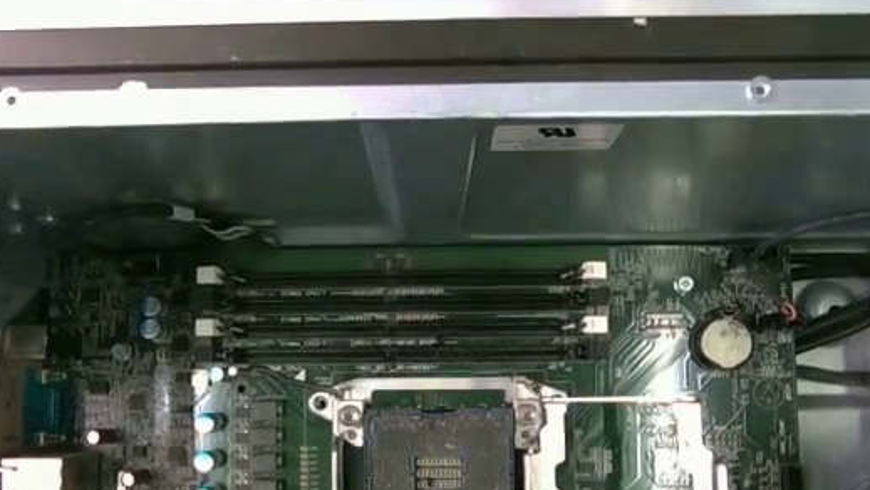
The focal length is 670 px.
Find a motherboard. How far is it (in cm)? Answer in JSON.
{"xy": [262, 398], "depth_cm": 26.7}
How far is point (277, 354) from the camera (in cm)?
26.7
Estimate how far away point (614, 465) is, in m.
0.26
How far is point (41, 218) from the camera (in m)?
0.22
